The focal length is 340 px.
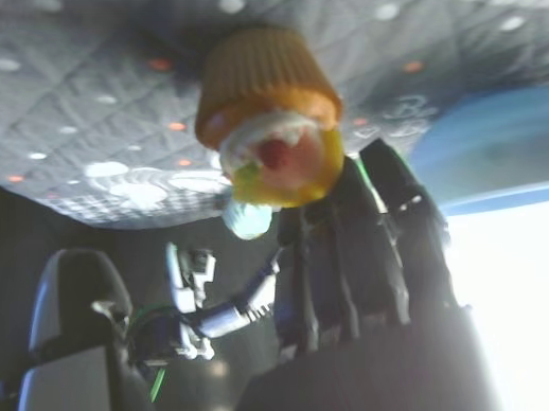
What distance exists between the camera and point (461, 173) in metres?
0.179

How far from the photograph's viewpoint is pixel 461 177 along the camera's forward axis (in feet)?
0.585

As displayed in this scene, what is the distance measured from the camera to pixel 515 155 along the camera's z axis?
162mm

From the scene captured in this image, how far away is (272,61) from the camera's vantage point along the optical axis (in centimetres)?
12.7

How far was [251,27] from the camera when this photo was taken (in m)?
0.136

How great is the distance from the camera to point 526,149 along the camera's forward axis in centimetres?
16.0

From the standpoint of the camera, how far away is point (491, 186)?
0.166 metres

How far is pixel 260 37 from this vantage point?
0.437 feet
